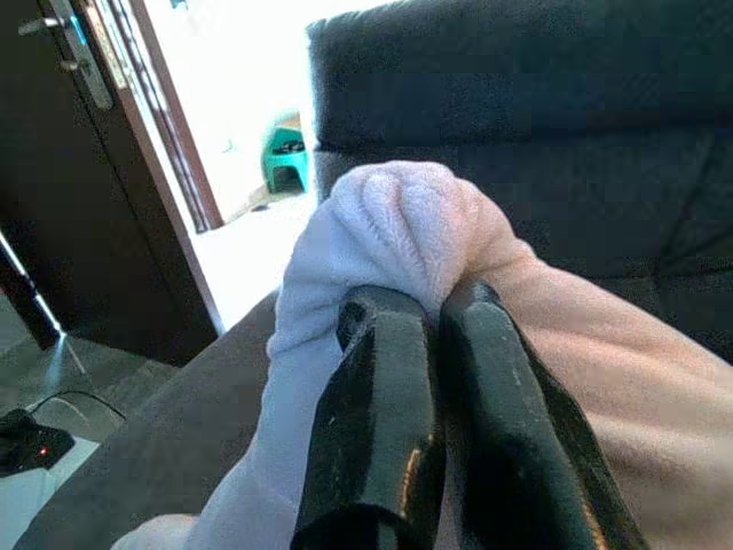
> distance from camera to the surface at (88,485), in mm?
432 mm.
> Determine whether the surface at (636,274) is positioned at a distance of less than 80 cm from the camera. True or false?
True.
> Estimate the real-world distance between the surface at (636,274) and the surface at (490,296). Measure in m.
0.594 m.
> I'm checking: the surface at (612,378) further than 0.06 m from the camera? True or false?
True.
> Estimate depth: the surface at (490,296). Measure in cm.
8.8 cm.
